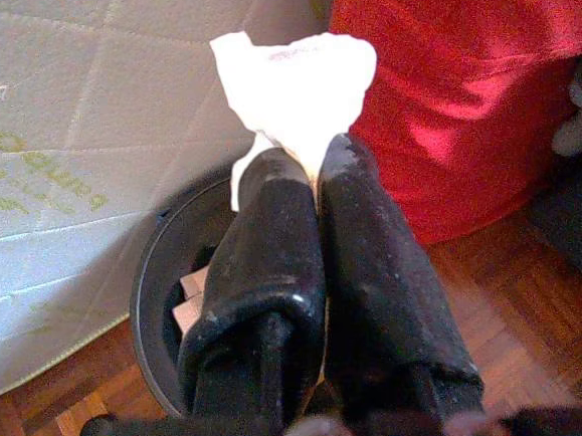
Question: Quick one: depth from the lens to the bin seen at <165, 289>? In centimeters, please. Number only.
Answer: 45.7

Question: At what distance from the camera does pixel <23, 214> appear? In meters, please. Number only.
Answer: 0.310

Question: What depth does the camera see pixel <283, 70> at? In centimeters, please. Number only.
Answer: 9.0

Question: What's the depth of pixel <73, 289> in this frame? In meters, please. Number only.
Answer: 0.459

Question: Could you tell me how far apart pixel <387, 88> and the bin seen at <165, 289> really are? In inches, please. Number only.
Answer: 12.9

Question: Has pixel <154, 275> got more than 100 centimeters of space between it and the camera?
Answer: No

